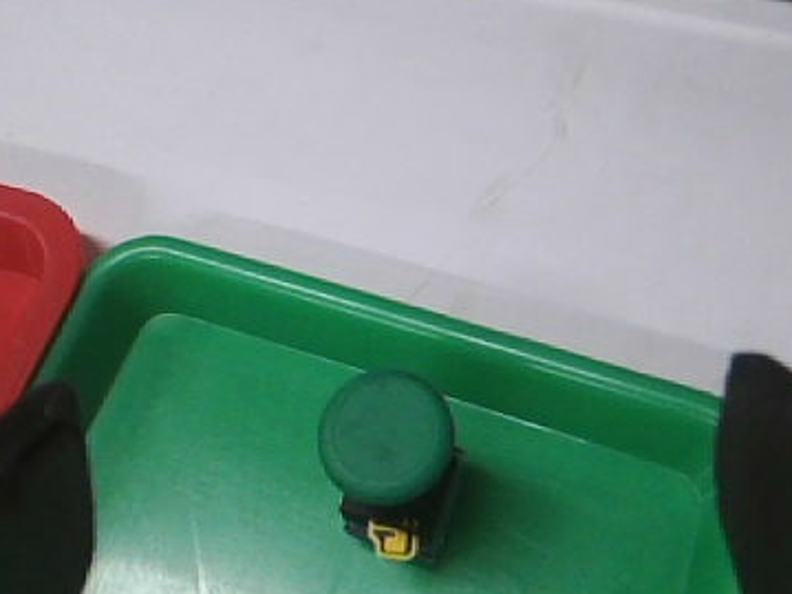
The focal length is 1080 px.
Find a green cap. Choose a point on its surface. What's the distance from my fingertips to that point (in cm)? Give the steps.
Where the fingertips would meet: at (418, 451), depth ≈ 11.7 cm
Green cap: at (384, 431), depth ≈ 30.1 cm
Forward = object depth - fingertip depth = 30.1 - 11.7 = 18.4 cm
Right of the fingertips ≈ -0.5 cm
Down from the fingertips ≈ 4.5 cm
Total distance = √(forward² + right² + down²) = √(18.4² + (-0.5)² + 4.5²) = 18.9 cm
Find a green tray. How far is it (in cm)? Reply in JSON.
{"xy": [581, 588], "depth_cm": 34.8}
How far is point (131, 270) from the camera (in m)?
0.40
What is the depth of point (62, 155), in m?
0.46
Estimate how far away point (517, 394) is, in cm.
36.9
